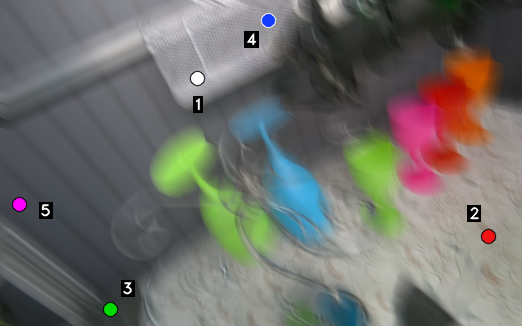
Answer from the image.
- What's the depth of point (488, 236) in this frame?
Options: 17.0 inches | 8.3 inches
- 17.0 inches
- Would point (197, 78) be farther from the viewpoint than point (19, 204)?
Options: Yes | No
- No
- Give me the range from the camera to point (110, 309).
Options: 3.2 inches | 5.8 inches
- 3.2 inches
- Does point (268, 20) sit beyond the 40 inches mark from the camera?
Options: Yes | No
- No
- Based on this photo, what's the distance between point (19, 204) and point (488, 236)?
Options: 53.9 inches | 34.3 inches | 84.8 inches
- 34.3 inches
